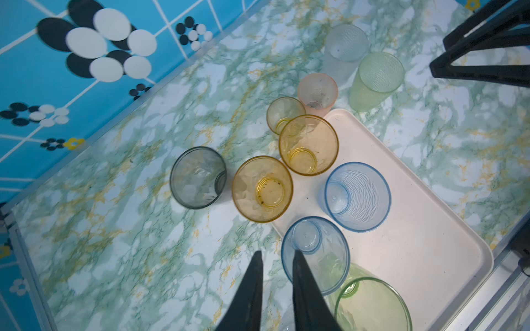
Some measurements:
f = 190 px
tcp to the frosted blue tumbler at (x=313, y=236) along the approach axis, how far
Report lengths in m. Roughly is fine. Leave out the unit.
0.11
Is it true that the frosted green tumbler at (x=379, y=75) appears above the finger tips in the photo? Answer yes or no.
yes
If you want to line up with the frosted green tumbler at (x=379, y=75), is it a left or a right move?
right
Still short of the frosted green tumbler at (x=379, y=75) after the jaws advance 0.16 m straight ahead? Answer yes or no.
yes
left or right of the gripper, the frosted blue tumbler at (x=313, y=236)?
right
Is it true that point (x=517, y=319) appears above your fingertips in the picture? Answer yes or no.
no
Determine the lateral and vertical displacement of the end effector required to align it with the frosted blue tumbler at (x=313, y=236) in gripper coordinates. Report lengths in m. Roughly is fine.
right by 0.05; down by 0.11
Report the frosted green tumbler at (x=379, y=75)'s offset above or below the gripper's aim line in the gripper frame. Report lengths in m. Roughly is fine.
up by 0.06
